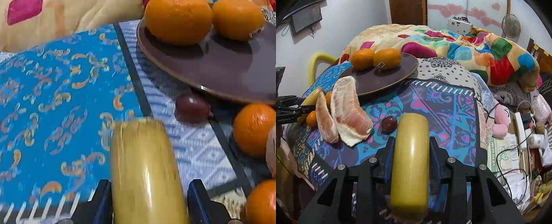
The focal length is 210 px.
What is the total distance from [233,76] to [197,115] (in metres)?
0.07

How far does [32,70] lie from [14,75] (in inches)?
0.86

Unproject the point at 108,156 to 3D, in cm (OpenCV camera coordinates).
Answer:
(-2.0, 2.9, 13.5)

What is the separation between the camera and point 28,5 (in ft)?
1.23

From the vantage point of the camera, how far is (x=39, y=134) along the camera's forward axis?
0.487 ft

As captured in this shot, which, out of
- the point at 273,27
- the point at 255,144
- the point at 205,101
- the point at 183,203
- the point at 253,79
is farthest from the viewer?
the point at 273,27

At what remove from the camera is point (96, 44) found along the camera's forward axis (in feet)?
0.71

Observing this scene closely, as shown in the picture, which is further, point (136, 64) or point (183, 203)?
point (136, 64)

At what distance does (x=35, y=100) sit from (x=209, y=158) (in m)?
0.15

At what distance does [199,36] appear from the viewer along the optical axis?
18.1 cm

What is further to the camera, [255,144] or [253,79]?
[253,79]

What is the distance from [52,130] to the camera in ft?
0.49

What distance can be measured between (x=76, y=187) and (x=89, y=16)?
0.36m

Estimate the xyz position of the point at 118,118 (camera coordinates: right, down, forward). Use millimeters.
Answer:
(-15, 5, 155)

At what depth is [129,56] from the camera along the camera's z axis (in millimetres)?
203

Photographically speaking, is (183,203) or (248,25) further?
(248,25)

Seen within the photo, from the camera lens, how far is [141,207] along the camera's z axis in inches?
3.40

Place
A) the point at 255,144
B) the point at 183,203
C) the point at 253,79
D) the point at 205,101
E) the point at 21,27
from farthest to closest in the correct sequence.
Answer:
the point at 21,27, the point at 253,79, the point at 205,101, the point at 255,144, the point at 183,203

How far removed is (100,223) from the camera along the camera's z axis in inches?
3.22

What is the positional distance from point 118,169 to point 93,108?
0.232ft

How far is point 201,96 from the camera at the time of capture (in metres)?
0.15

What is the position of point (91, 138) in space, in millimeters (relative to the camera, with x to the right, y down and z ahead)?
(-34, 18, 145)

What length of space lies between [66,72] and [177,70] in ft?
0.34
